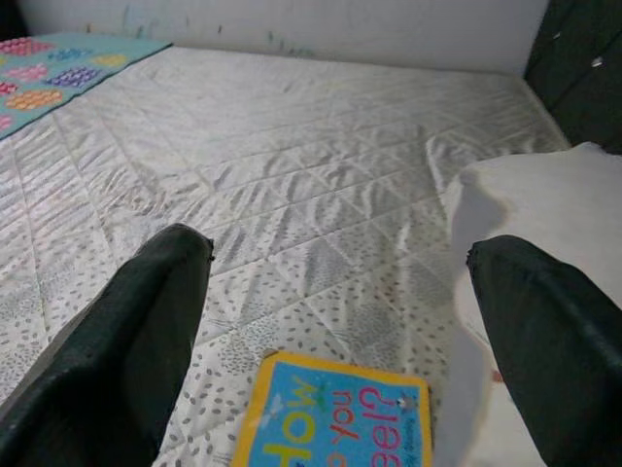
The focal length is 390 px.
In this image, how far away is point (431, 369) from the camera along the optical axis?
18.28 inches

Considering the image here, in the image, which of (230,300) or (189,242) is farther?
(230,300)

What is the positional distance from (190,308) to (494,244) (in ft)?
0.23

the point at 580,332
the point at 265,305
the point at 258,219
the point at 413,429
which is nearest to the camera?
the point at 580,332

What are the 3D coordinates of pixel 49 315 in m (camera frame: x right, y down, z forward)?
(-0.328, 0.105, 0.495)

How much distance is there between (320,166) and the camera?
79.5 centimetres

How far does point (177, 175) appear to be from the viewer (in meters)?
0.76

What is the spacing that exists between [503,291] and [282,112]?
38.25 inches

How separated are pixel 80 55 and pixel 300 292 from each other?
1.25m

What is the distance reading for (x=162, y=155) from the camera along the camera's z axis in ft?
2.68

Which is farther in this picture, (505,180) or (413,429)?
(505,180)

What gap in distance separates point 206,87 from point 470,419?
1.07 meters

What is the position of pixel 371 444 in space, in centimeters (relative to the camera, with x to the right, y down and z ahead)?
(5.8, 20.8, 38.8)

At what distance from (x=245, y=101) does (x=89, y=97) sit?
41.4 centimetres

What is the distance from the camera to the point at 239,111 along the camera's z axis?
998 mm

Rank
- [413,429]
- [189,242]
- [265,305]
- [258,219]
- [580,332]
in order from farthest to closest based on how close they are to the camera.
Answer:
[258,219], [265,305], [413,429], [189,242], [580,332]

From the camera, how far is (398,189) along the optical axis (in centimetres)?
74.8

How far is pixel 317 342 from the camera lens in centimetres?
47.7

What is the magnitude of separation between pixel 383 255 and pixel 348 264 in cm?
6.0

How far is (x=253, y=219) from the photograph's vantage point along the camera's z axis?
2.155 ft

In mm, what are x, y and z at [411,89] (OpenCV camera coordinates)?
(290, -414, 1156)

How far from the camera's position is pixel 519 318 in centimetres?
8.1

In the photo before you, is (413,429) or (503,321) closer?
(503,321)
